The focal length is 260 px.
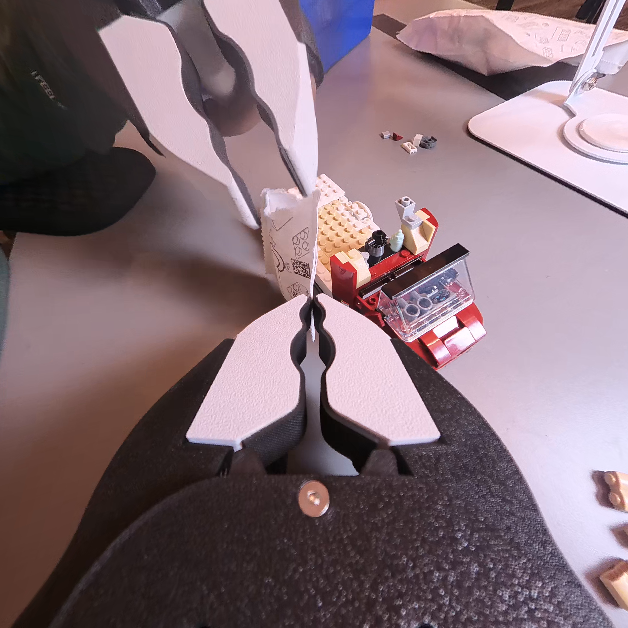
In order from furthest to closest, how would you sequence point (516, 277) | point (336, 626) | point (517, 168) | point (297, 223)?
point (517, 168) > point (516, 277) > point (297, 223) > point (336, 626)

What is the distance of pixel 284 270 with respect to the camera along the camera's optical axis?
0.147 metres

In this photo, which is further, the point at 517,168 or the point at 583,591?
the point at 517,168

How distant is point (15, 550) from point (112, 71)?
0.232 meters

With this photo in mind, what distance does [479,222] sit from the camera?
0.722ft

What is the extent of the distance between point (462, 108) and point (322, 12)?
8.10 inches

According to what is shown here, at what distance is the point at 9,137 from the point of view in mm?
227

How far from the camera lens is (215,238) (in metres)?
0.238

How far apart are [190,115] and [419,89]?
0.368 m

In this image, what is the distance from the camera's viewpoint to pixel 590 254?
0.195m

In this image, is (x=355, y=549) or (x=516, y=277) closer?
(x=355, y=549)

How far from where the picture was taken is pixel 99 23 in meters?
0.104

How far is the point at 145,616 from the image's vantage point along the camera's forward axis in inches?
1.46

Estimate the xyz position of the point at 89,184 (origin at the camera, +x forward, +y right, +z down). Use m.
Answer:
(0.265, -0.226, -0.130)

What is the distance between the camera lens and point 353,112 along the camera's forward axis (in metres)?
0.329

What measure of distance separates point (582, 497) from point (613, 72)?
1.596ft

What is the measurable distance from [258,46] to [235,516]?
0.152 metres

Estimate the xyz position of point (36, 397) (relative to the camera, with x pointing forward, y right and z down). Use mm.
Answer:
(176, -185, 56)

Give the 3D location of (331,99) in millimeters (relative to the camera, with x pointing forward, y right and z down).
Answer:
(352, 23, -286)

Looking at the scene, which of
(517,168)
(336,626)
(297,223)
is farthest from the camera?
(517,168)

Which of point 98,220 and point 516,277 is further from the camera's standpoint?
point 98,220

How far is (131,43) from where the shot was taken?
0.105 metres
